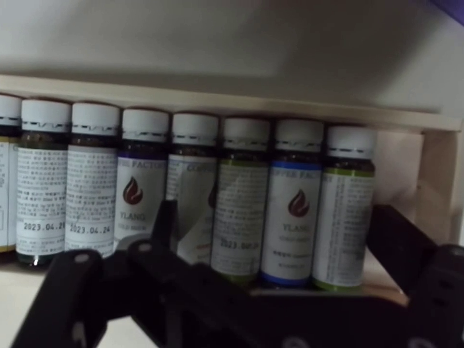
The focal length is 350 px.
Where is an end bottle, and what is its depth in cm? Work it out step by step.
Position in the image: (344, 222)
Endpoints: (319, 206), (371, 212)
Size in pixels = sqrt((371 - 319)^2 + (212 - 206)^2) = 52 px
Physical size: about 2.2 cm
Depth = focal length * physical size / size in pixels = 350 * 2.2 / 52 = 14.8 cm
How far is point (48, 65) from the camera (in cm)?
18.2
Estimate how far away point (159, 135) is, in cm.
15.9
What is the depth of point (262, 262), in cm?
16.4
